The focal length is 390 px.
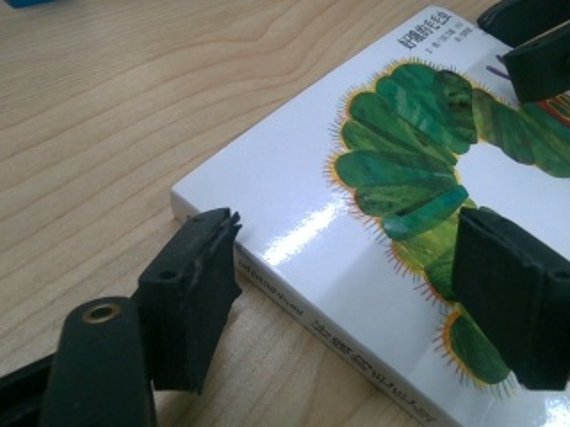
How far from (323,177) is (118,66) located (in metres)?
0.10

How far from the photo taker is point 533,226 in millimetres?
116

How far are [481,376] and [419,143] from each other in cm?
7.8

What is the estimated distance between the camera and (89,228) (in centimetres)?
11.5

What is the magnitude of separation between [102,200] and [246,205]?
0.05 m

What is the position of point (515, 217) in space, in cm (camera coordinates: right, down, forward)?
(7.3, 0.1, 11.8)

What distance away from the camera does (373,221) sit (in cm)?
10.2

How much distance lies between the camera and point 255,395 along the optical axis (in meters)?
0.10

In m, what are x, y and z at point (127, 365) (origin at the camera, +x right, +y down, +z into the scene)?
(-0.021, 0.021, 0.053)

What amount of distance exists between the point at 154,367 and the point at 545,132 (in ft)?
0.56

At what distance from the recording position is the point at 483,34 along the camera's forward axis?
19.0 cm

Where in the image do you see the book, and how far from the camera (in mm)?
(424, 221), 106 mm

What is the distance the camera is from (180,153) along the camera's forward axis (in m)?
0.14

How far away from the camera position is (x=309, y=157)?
114 mm

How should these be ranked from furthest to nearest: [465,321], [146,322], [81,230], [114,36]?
1. [114,36]
2. [81,230]
3. [465,321]
4. [146,322]

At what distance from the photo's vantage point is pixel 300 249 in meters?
0.10

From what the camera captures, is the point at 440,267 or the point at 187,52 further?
the point at 187,52

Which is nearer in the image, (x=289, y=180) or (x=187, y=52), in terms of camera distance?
(x=289, y=180)
